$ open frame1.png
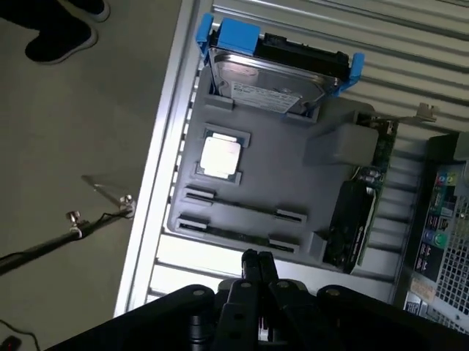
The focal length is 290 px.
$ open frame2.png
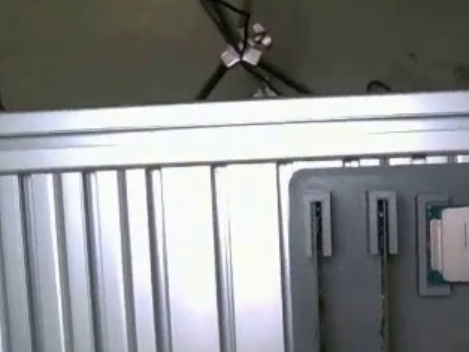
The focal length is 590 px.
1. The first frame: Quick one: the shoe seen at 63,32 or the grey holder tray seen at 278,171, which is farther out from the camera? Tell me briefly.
The shoe, I'd say.
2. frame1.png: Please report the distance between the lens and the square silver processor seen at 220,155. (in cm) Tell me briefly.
Maybe 33.4 cm.
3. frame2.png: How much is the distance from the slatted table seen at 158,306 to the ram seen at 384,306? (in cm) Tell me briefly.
About 13.7 cm.
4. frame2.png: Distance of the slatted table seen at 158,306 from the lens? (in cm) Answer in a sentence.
It's about 36.2 cm away.
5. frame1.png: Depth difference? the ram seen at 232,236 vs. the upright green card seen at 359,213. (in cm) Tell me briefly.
Estimated 5.9 cm.
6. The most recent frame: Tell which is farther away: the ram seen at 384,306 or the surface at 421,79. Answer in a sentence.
It would be the surface at 421,79.
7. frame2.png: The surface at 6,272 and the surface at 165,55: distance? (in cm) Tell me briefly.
About 89.7 cm, straight-line.
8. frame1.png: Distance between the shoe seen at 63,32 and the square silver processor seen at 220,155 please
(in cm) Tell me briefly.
About 113.2 cm apart.
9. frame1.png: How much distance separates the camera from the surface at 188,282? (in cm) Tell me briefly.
36.2 cm or so.
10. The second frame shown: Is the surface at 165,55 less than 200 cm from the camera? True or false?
true
